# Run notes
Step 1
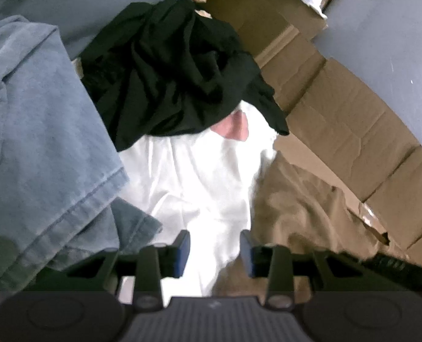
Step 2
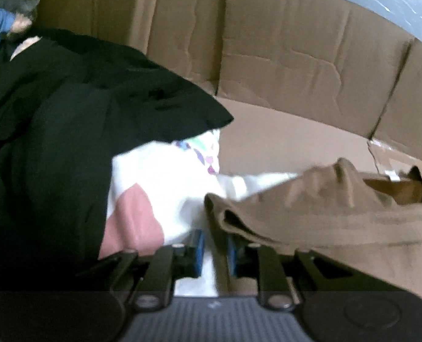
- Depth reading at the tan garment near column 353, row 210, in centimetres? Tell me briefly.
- It's roughly 19.8 centimeters from the lens.
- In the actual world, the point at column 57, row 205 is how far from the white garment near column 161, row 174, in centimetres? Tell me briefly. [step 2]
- That's roughly 8.9 centimeters.
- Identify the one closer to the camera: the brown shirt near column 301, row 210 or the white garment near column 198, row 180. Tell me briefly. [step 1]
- I'd say the white garment.
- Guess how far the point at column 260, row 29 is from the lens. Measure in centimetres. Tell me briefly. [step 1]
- I'd say 45.7 centimeters.
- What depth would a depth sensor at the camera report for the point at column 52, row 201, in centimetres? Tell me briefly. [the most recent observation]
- Roughly 9.8 centimeters from the viewpoint.
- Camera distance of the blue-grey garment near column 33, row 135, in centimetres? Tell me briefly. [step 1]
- Close to 14.3 centimeters.
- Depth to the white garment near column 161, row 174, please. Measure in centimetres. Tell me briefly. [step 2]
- Approximately 17.6 centimeters.
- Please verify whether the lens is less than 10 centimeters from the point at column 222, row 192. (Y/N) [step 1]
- N.
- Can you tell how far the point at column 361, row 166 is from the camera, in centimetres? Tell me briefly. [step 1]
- About 46.3 centimeters from the camera.
